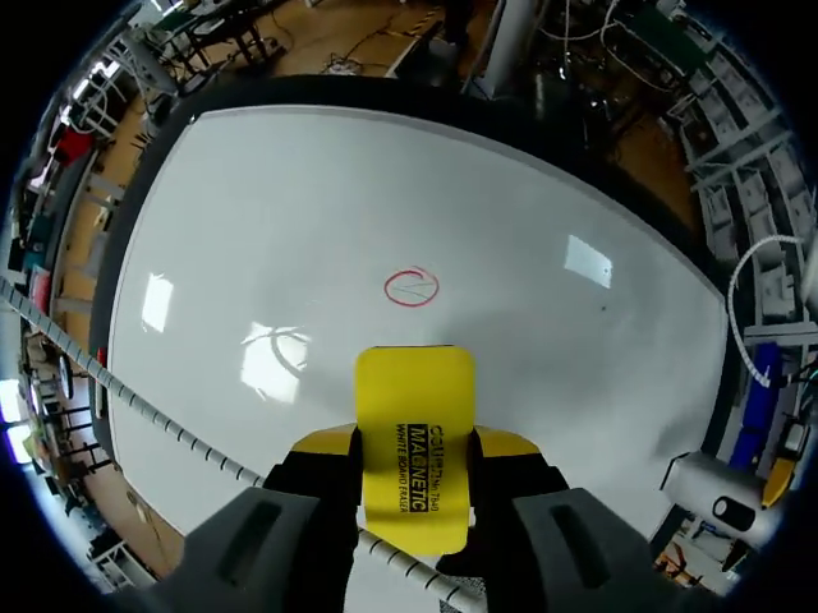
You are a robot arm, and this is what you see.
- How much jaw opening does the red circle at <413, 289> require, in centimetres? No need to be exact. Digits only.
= 4
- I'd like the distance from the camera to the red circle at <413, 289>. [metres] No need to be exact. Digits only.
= 0.20
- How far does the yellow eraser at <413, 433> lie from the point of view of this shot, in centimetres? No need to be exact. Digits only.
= 10
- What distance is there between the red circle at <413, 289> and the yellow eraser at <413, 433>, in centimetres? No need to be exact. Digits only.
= 12
